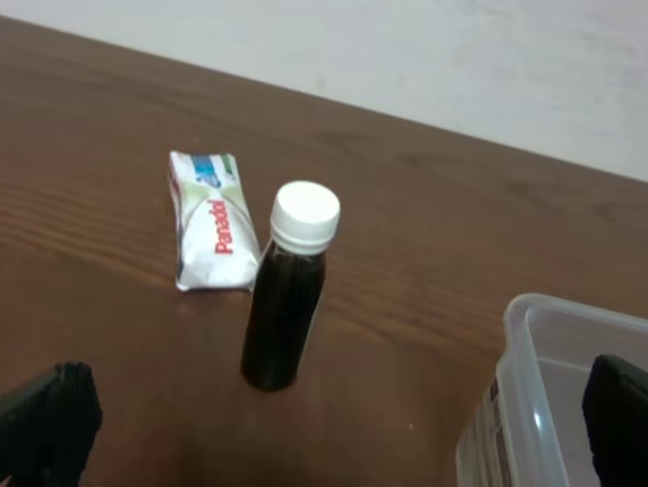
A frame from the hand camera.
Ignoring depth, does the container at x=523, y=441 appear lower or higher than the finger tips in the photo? Lower
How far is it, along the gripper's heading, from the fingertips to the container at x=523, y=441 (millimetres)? Around 41 mm
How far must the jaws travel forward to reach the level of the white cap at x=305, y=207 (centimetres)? Around 12.8 cm
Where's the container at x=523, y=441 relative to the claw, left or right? Right
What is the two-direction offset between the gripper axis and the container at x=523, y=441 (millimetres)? Right 62 mm; down 66 mm
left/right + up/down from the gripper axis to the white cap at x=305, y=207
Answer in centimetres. Left 1.0 cm; down 2.7 cm
